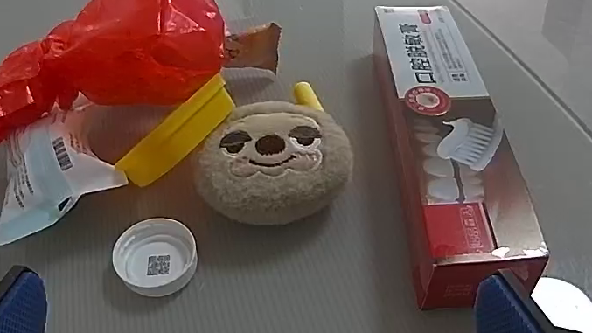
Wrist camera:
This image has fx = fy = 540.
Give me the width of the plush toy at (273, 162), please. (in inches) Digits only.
2.9

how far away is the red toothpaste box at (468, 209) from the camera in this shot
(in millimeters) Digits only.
217

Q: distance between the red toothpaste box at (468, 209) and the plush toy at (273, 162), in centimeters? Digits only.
9.0

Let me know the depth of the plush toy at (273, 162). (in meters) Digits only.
0.245

